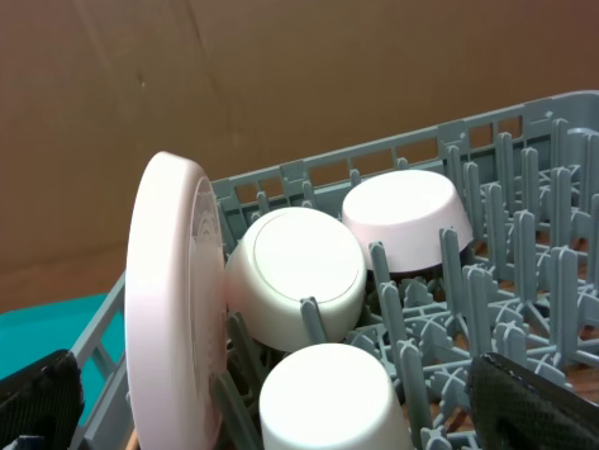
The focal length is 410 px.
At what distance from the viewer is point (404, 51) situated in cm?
52.3

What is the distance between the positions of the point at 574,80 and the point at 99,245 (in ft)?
2.41

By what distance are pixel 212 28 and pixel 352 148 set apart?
24.4 centimetres

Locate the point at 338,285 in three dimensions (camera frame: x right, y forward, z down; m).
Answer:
(0.027, 0.293, 0.043)

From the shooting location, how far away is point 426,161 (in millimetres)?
487

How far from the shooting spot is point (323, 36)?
519 mm

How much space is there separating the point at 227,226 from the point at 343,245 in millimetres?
244

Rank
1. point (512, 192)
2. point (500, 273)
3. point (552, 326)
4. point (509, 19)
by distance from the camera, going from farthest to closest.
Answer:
point (509, 19) → point (512, 192) → point (500, 273) → point (552, 326)

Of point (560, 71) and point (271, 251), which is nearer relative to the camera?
point (271, 251)

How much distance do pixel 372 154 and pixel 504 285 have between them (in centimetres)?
20.6

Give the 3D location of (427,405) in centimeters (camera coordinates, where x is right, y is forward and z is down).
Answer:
(6.8, 22.2, 9.5)

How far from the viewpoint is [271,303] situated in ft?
0.92

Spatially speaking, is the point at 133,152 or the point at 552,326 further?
the point at 133,152

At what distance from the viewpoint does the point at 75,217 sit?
664 millimetres

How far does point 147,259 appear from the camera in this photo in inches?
7.11

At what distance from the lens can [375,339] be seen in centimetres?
32.2

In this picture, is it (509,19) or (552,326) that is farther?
(509,19)

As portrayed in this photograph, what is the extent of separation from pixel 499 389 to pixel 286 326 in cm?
20.7

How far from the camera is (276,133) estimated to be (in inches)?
22.80

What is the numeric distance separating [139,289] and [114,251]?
55.4cm

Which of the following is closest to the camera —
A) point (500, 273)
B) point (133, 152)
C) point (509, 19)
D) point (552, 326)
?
point (552, 326)

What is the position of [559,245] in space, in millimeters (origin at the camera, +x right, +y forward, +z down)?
(225, 368, 17)

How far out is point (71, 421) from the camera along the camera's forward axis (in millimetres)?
88
